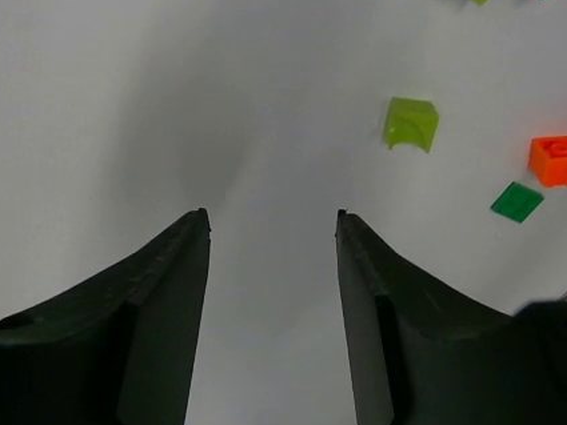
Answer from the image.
(1) Was the camera aimed too far right to have the orange lego near <558, 157> centred?
Solution: no
(2) If a level laser beam moves downward across the image from its top, which of the dark green lego near <519, 200> or the lime-green lego near <412, 117> does it cross first?
Solution: the lime-green lego
(3) If y coordinates were measured upward from the bottom edge of the photo, which of the lime-green lego near <412, 117> or the dark green lego near <519, 200> would have the larger y?
Solution: the lime-green lego
(4) If the camera image is displayed rotated a half-turn, which side, left or right, would the dark green lego near <519, 200> be on relative to the lime-green lego near <412, 117>?
Solution: left
(5) When pixel columns are numbered from the right, which object has the smaller column index, the lime-green lego near <412, 117> or the orange lego near <558, 157>?
Solution: the orange lego
